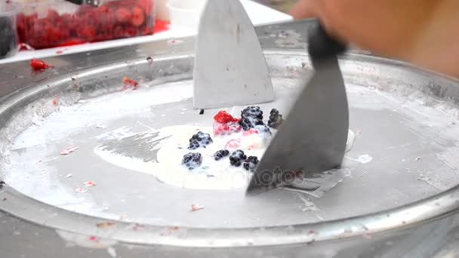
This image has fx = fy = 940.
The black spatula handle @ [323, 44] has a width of 3 cm.
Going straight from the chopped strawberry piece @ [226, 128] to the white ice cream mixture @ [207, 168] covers 6 cm.
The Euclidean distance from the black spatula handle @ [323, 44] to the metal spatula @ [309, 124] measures 7 cm.
